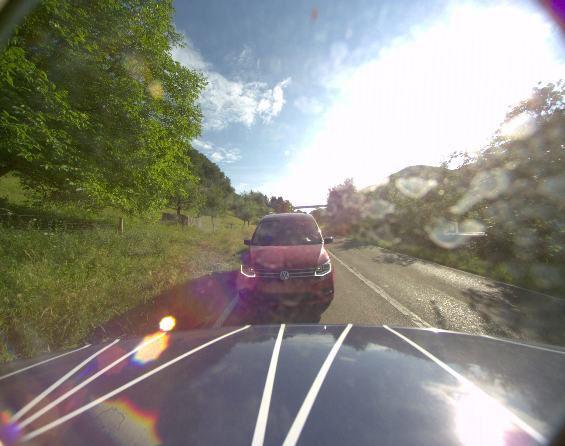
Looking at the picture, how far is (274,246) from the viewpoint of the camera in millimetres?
5011

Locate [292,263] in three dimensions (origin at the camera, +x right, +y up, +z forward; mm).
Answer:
(153, -661, 3417)

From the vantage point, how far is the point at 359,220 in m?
25.9

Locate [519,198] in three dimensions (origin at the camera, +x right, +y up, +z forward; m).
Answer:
(8.22, 0.94, 6.91)

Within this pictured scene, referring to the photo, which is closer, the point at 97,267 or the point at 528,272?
the point at 97,267

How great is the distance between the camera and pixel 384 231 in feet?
51.3

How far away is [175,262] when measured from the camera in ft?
22.4

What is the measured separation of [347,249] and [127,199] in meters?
10.7

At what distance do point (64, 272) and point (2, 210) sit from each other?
21.5 feet

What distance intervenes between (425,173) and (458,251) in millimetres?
10268

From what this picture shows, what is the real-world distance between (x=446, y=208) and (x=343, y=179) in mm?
24984

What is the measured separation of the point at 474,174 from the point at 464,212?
2246mm

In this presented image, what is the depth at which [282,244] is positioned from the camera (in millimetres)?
5107

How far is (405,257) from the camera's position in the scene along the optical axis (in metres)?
8.63

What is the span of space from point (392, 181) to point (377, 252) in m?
17.2

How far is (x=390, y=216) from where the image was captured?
16.5 m

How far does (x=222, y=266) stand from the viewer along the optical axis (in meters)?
7.33

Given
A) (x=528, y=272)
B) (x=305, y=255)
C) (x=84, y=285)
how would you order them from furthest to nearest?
(x=528, y=272) > (x=84, y=285) > (x=305, y=255)

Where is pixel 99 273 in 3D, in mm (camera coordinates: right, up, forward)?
(-4464, -1160, 4797)

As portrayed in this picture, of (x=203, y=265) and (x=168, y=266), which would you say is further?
(x=203, y=265)

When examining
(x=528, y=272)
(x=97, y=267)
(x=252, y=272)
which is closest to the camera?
(x=252, y=272)

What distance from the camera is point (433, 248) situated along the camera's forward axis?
10.5 m
